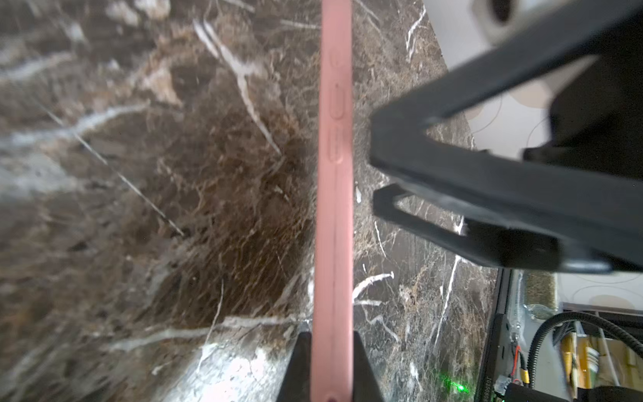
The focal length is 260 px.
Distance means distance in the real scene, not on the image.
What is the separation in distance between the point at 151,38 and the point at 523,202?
147 millimetres

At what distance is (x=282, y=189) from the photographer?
0.15 meters

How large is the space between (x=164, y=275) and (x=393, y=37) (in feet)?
0.87

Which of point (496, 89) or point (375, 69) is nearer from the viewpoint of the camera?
point (496, 89)

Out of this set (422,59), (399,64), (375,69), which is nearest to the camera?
(375,69)

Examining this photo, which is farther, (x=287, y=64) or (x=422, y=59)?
(x=422, y=59)

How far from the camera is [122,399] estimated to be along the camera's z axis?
0.308ft

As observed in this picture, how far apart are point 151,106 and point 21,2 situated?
0.04 metres

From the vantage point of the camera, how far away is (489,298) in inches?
12.92

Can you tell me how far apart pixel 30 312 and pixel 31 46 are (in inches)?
3.24

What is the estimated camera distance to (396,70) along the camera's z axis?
24.6 cm

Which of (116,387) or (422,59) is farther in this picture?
(422,59)

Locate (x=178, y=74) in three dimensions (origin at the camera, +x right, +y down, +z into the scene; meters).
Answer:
(-0.065, -0.054, 0.119)

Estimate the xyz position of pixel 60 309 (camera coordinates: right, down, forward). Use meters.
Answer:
(-0.085, 0.033, 0.087)

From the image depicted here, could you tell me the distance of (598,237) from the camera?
5.2cm

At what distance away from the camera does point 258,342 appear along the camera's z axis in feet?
0.42

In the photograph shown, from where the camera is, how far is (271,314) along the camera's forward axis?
13.3cm

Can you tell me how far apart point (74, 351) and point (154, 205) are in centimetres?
5.1

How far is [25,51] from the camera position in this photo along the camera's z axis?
8.9 centimetres

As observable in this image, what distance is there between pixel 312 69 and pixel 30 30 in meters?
0.13

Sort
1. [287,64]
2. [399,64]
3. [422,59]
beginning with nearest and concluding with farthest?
[287,64] < [399,64] < [422,59]

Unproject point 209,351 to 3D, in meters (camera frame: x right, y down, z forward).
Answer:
(-0.048, 0.061, 0.113)

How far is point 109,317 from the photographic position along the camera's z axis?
9.4 cm
